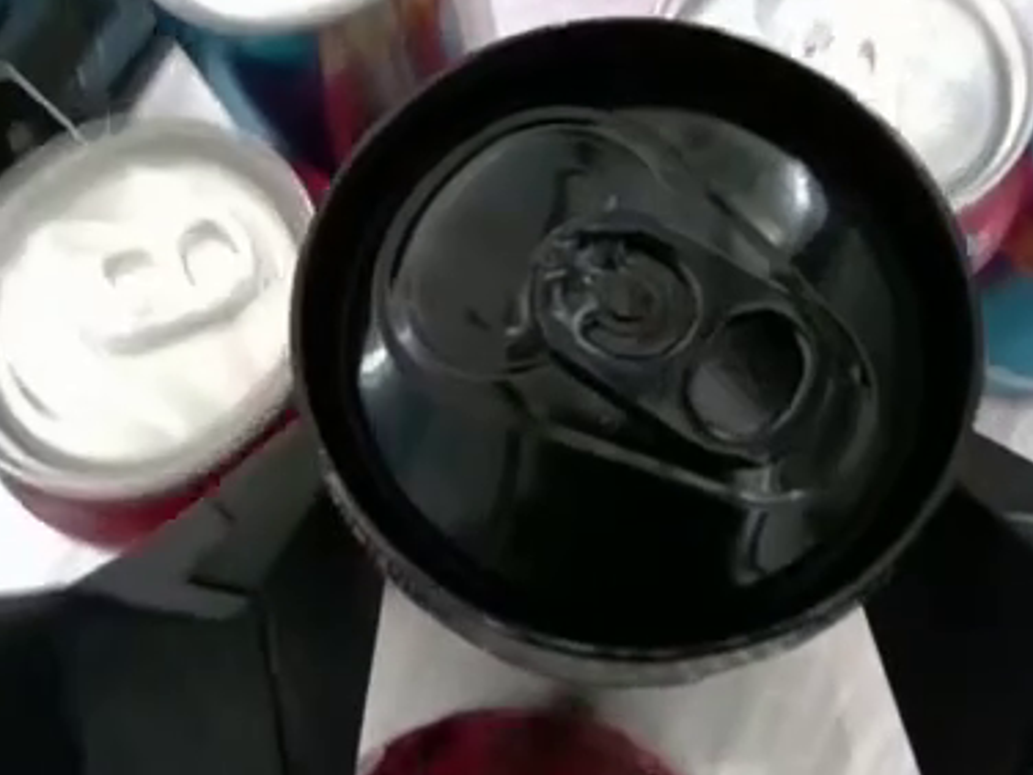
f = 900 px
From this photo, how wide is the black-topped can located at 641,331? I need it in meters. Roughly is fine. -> 0.06 m.
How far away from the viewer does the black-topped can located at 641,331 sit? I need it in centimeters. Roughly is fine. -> 8 cm.
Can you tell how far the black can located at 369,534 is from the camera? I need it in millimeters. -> 75 mm.
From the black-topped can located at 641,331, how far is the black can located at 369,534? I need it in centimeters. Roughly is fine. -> 3 cm.
